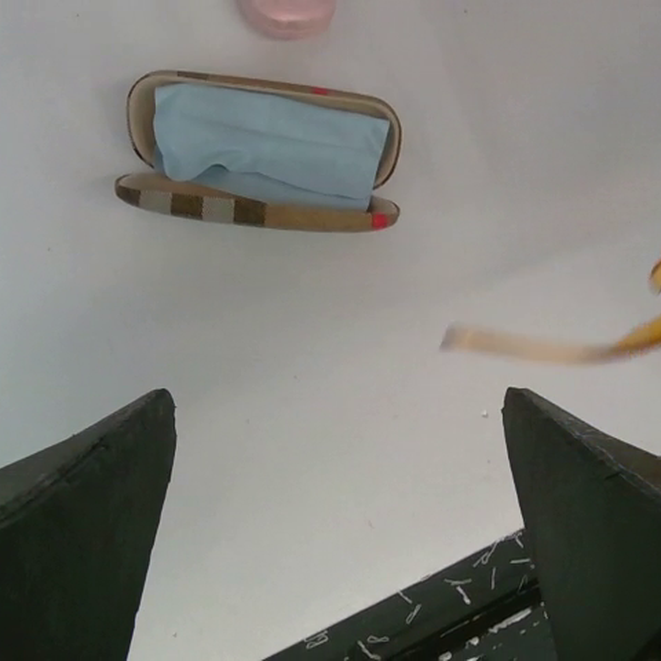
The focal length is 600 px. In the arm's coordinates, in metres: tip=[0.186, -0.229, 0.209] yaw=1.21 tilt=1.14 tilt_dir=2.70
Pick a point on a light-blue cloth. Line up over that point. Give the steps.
Light-blue cloth: pixel (267, 148)
Where the gripper would land: (286, 451)
Gap right in the image ≈ -0.017 m
Gap up in the image ≈ 0.178 m
Image right, in the arm's axes = (cos(yaw), sin(yaw)) = (cos(1.21), sin(1.21)) = (0.353, 0.936)
Image up, in the arm's axes = (-sin(yaw), cos(yaw)) = (-0.936, 0.353)
Move = gap right × image right + gap up × image up = -0.017 × (0.353, 0.936) + 0.178 × (-0.936, 0.353) = (-0.173, 0.047) m
New position = tip + move = (0.186, -0.229) + (-0.173, 0.047) = (0.013, -0.182) m
Length of the move = √((-0.173)² + 0.047²) = 0.179 m
Lined up before the move (within 0.02 m)? 0.179 ≥ 0.02, so no
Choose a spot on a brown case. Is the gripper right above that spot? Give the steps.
Brown case: pixel (150, 192)
Where the gripper would land: (286, 451)
Gap right in the image ≈ -0.076 m
Gap up in the image ≈ 0.128 m
Image right, in the arm's axes = (cos(yaw), sin(yaw)) = (cos(1.21), sin(1.21)) = (0.353, 0.936)
Image up, in the arm's axes = (-sin(yaw), cos(yaw)) = (-0.936, 0.353)
Move = gap right × image right + gap up × image up = -0.076 × (0.353, 0.936) + 0.128 × (-0.936, 0.353) = (-0.147, -0.026) m
New position = tip + move = (0.186, -0.229) + (-0.147, -0.026) = (0.039, -0.255) m
Length of the move = √((-0.147)² + (-0.026)²) = 0.149 m
Lined up (within 0.02 m)? 0.149 ≥ 0.02, so no
